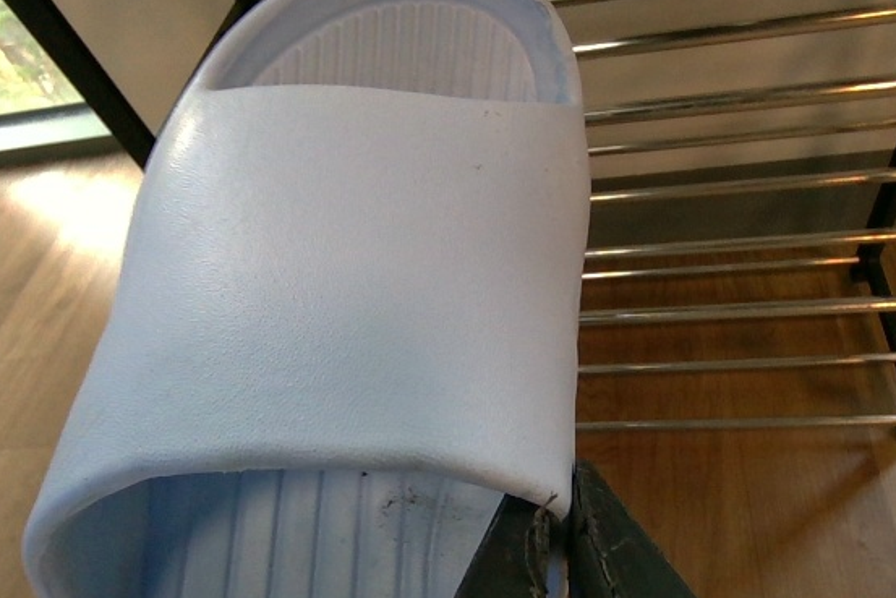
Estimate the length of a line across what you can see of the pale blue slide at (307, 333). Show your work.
Physical size ≈ 6.9 cm
Edges: (109, 322), (575, 350)
Size in pixels = √((575 − 109)² + (350 − 322)²) = 467 px
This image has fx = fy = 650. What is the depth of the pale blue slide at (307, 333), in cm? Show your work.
Depth = focal length × physical size / size in pixels = 650 × 6.9 / 467 = 9.6 cm
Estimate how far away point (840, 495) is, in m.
0.537
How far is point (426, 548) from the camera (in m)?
0.124
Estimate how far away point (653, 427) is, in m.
0.590
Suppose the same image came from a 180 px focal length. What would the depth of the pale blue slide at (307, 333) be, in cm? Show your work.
Depth = focal length × physical size / size in pixels = 180 × 6.9 / 467 = 2.7 cm
